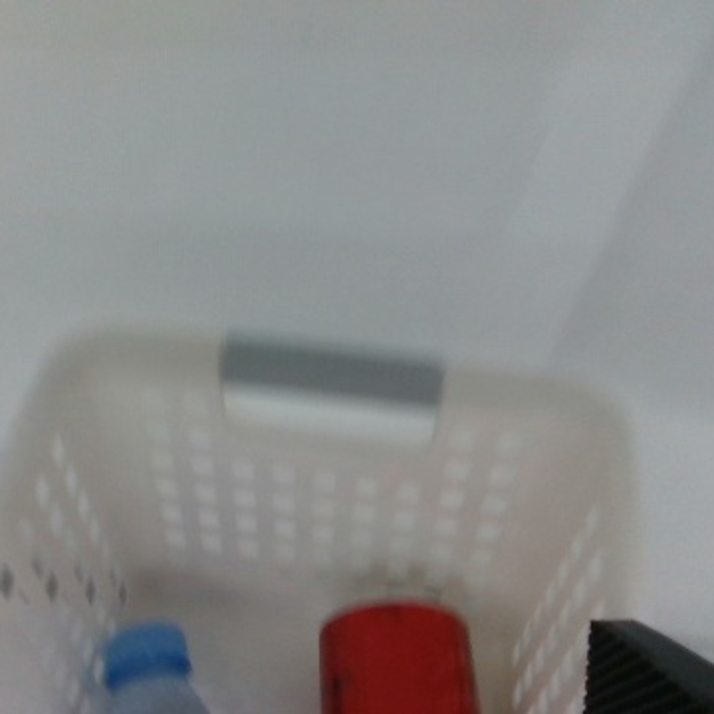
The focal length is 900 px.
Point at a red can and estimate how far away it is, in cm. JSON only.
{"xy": [397, 665], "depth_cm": 32.9}
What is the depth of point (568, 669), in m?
0.293
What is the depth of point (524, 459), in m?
0.271
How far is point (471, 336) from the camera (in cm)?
25.8
